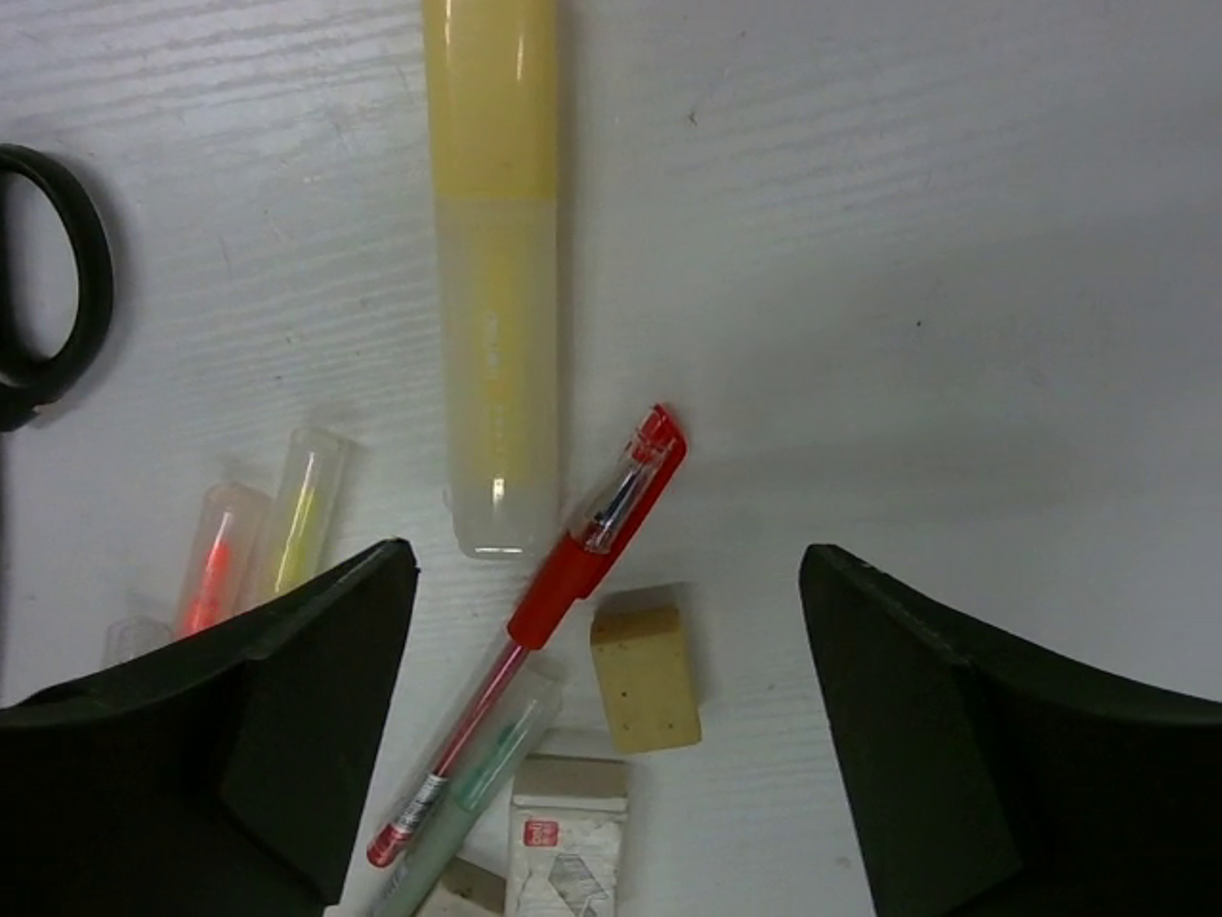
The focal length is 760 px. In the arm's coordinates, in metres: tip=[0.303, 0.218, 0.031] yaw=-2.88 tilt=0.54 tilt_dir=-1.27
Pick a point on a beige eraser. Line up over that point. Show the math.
Beige eraser: at (638, 648)
Where the gripper would land: (608, 521)
Error right in the image ≈ 0.006 m
Error up in the image ≈ -0.031 m
Image right, in the arm's axes = (cos(yaw), sin(yaw)) = (cos(-2.88), sin(-2.88)) = (-0.966, -0.259)
Image up, in the arm's axes = (-sin(yaw), cos(yaw)) = (0.259, -0.966)
Move = error right × image right + error up × image up = 0.006 × (-0.966, -0.259) + (-0.031) × (0.259, -0.966) = (-0.014, 0.028) m
Goal = tip + move = (0.303, 0.218) + (-0.014, 0.028) = (0.289, 0.246) m
Length of the move = √((-0.014)² + 0.028²) = 0.031 m
Already lined up (within 0.02 m)? 0.031 ≥ 0.02, so no
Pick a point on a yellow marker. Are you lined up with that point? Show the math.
Yellow marker: at (489, 48)
Where the gripper would land: (608, 521)
Error right in the image ≈ -0.020 m
Error up in the image ≈ 0.092 m
Image right, in the arm's axes = (cos(yaw), sin(yaw)) = (cos(-2.88), sin(-2.88)) = (-0.966, -0.259)
Image up, in the arm's axes = (-sin(yaw), cos(yaw)) = (0.259, -0.966)
Move = error right × image right + error up × image up = -0.020 × (-0.966, -0.259) + 0.092 × (0.259, -0.966) = (0.043, -0.084) m
Goal = tip + move = (0.303, 0.218) + (0.043, -0.084) = (0.346, 0.134) m
Length of the move = √(0.043² + (-0.084)²) = 0.094 m
Lined up (within 0.02 m)? 0.094 ≥ 0.02, so no
